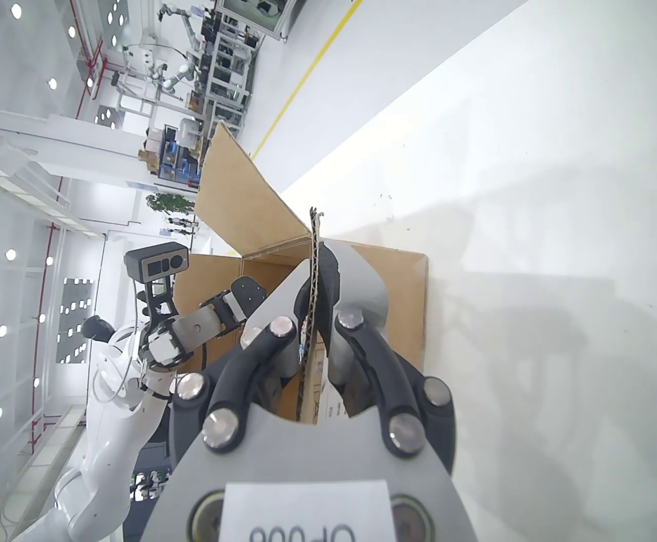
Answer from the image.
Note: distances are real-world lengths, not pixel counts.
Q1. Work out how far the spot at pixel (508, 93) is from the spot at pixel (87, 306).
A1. Straight line: 7.87 m.

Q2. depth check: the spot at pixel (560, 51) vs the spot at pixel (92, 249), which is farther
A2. The farther one is the spot at pixel (92, 249).

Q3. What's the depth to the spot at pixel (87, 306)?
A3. About 5.54 m.

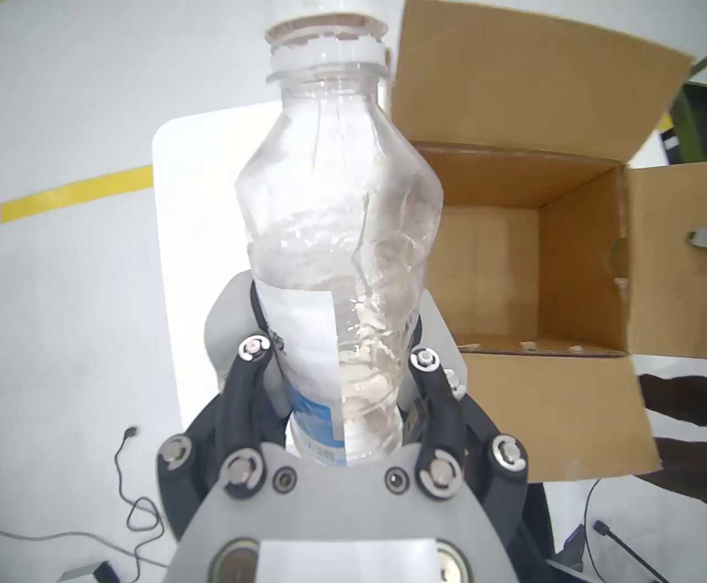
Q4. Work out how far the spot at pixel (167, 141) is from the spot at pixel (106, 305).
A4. Straight line: 0.93 m.

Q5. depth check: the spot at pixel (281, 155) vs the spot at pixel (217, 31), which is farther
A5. The farther one is the spot at pixel (217, 31).

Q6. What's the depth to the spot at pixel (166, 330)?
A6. About 1.04 m.

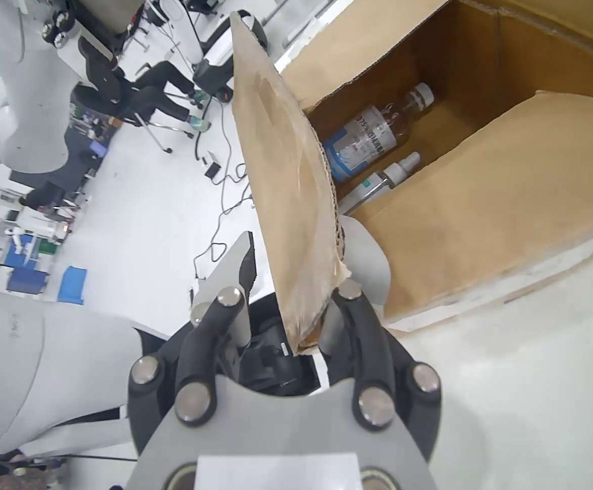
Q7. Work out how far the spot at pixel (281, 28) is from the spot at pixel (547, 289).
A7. Straight line: 2.50 m.

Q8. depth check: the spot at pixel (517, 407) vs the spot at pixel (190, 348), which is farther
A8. The farther one is the spot at pixel (517, 407).

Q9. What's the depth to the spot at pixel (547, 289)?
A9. About 0.20 m.

